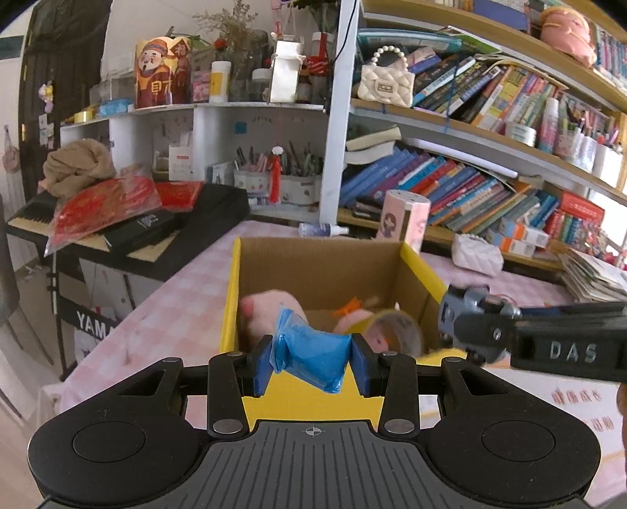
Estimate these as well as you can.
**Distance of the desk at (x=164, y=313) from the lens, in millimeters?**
384 millimeters or so.

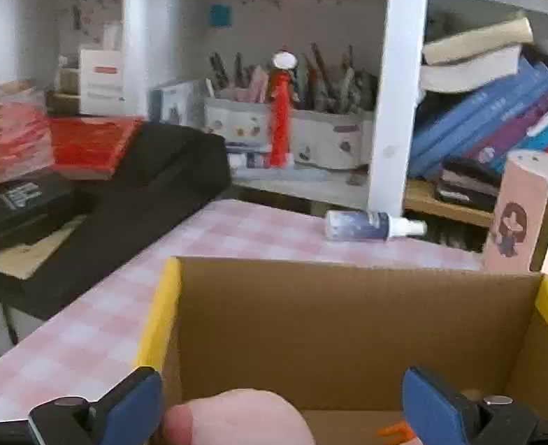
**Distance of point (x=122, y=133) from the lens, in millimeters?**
687 millimeters or so.

